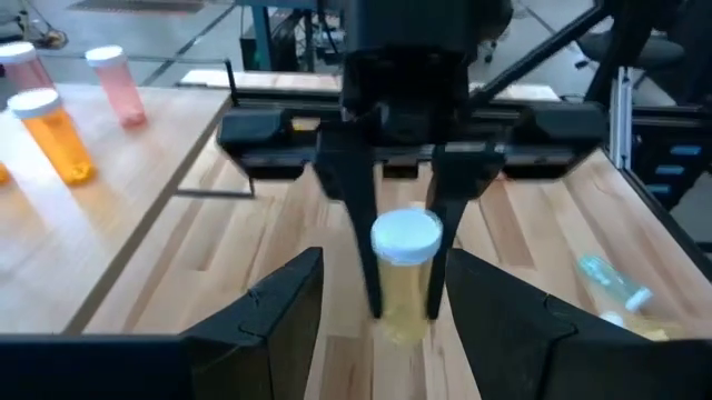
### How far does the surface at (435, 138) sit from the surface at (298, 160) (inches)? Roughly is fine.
Roughly 3 inches in a straight line.

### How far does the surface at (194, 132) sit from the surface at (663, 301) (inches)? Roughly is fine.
Roughly 19 inches in a straight line.

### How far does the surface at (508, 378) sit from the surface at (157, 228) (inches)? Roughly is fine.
Roughly 18 inches in a straight line.

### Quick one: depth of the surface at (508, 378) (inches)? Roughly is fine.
Looks like 3 inches.

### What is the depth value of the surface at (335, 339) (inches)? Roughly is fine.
13 inches or so.

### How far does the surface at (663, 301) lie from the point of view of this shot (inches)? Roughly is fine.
It's about 14 inches away.

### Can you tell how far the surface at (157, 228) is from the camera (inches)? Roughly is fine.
Approximately 17 inches.

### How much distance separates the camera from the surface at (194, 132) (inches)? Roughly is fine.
Maybe 12 inches.

